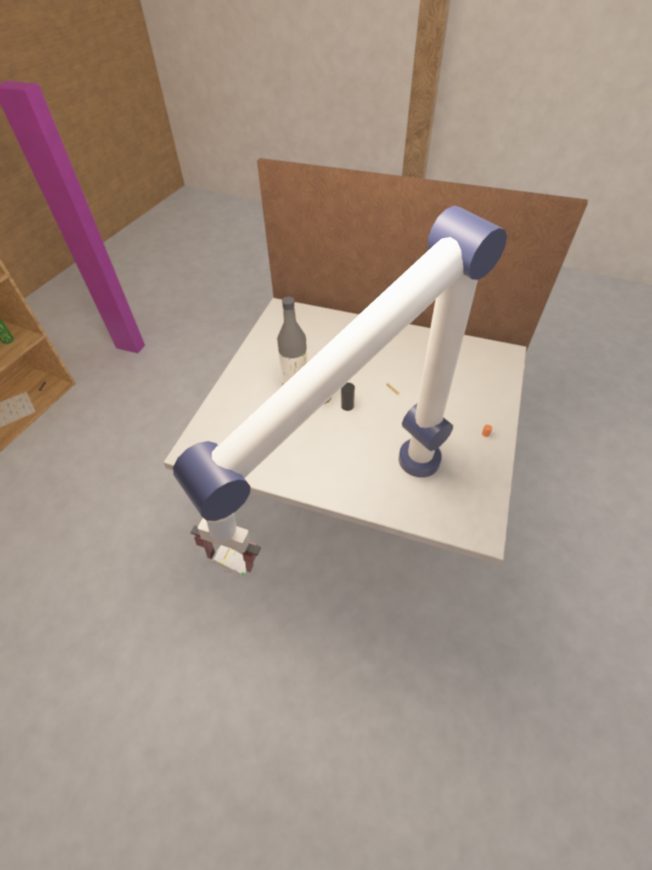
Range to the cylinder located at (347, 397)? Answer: 126.4 centimeters.
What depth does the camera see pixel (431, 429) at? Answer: 104.2 centimeters.
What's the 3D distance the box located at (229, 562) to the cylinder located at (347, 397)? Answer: 56.0 centimeters.
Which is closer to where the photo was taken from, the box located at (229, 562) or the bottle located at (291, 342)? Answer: The box.
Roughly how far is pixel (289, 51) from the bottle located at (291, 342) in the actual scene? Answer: 268.1 centimeters.
